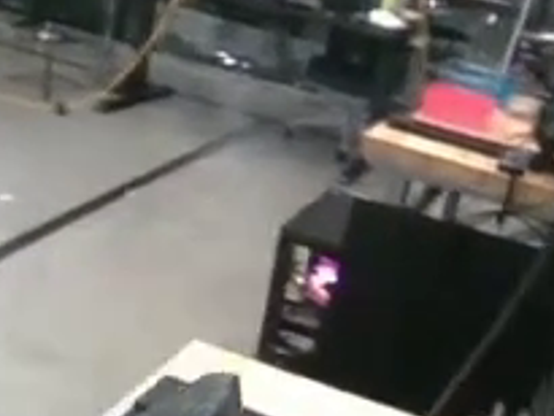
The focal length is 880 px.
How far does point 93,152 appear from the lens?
13.702 ft

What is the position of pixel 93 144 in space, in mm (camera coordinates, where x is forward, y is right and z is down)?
(4299, -861, -295)

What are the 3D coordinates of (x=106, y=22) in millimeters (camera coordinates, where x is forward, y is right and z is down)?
(5091, -936, -1028)

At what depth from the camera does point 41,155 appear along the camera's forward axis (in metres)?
4.050

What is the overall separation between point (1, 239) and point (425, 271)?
1.738 m

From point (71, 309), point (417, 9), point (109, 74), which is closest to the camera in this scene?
point (71, 309)

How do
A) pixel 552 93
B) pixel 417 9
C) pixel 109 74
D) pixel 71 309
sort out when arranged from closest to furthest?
pixel 552 93, pixel 71 309, pixel 417 9, pixel 109 74

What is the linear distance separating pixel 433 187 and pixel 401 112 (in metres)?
0.297

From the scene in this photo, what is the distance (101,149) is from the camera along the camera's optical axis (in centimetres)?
424.2

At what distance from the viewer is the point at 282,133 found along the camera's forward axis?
16.769ft

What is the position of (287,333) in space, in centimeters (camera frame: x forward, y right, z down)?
(238.9, 3.4, 34.5)

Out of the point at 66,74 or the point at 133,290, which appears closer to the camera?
the point at 133,290

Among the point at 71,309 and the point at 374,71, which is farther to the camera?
the point at 374,71

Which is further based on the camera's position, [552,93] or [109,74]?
[109,74]

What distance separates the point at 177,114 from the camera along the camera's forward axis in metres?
5.041

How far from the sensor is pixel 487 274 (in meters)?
1.967

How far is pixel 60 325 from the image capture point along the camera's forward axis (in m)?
2.691

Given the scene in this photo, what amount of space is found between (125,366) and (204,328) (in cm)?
37.1

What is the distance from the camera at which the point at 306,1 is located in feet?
15.159

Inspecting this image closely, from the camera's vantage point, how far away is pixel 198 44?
204.03 inches

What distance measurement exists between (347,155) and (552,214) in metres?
3.001

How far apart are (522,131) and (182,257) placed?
1515mm

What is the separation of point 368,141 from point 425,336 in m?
0.483
